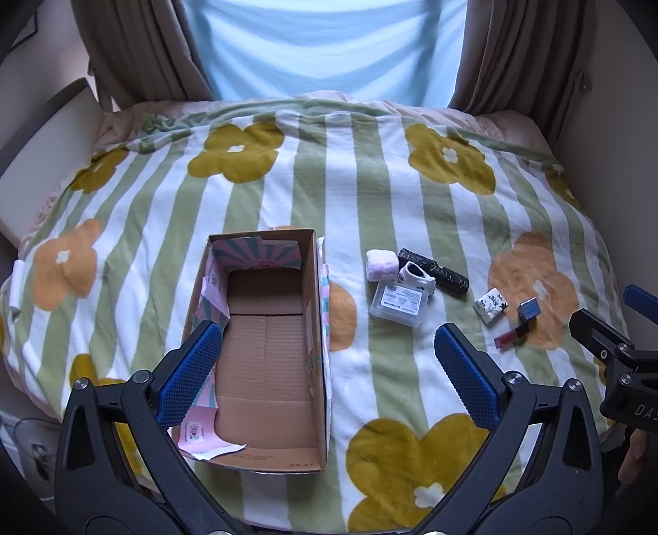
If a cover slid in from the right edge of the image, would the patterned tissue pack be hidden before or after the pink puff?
Before
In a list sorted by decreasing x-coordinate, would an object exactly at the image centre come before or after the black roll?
After
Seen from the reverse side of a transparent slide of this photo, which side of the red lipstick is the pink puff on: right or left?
Right
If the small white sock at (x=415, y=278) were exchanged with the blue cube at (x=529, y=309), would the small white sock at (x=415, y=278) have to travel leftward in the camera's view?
No
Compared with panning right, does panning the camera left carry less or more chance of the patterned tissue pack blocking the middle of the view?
Less
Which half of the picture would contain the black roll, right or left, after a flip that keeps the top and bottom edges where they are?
Left
